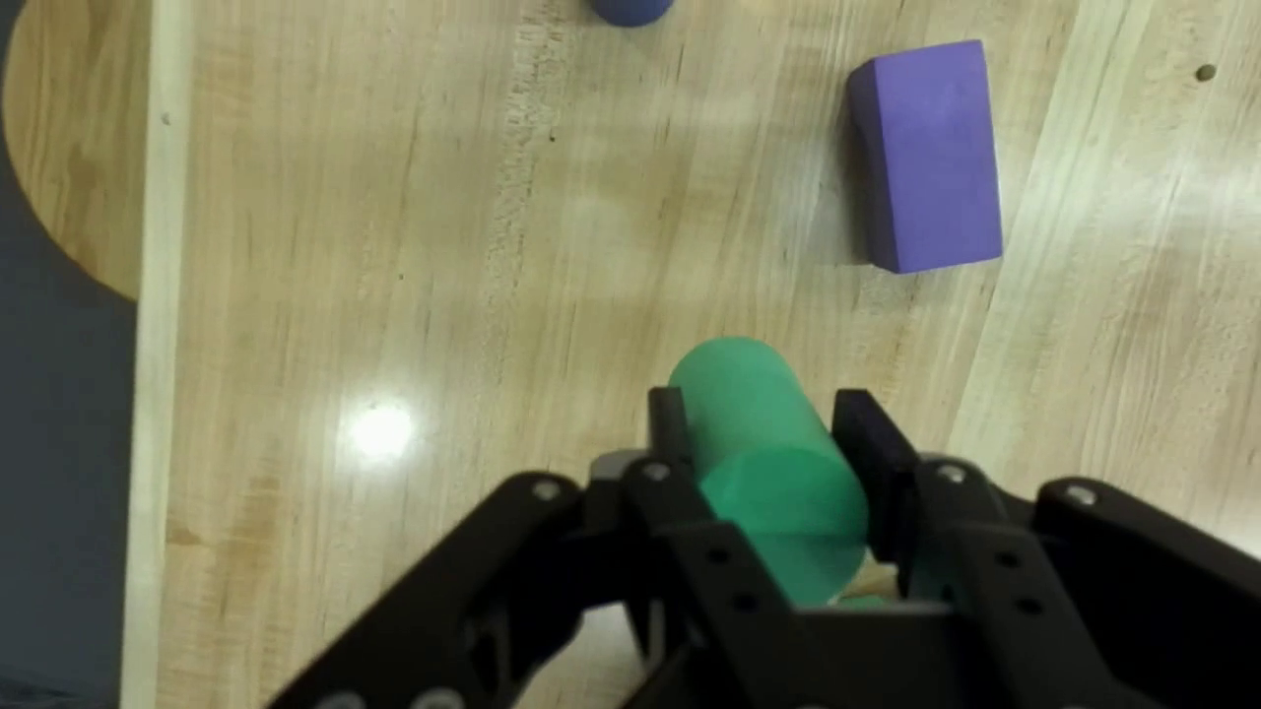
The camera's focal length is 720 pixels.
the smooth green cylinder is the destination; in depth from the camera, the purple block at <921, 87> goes closer
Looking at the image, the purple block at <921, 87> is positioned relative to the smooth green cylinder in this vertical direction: up.
